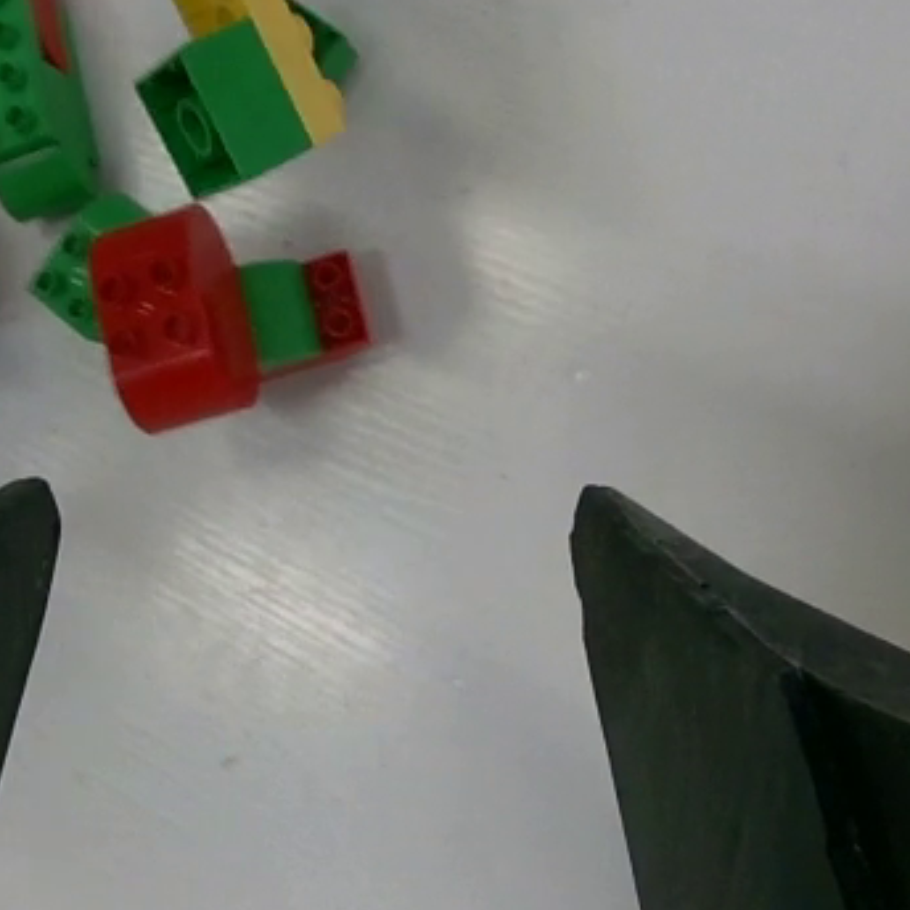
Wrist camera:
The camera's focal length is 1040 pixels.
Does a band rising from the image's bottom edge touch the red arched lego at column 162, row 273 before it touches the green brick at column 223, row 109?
Yes.
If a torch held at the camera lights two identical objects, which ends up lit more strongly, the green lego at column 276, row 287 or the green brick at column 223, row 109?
The green brick.
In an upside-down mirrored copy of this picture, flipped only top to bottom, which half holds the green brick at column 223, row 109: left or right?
Left.
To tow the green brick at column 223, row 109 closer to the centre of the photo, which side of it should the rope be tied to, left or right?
Right.
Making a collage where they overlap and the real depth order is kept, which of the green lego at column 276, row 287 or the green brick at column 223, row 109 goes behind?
The green lego.
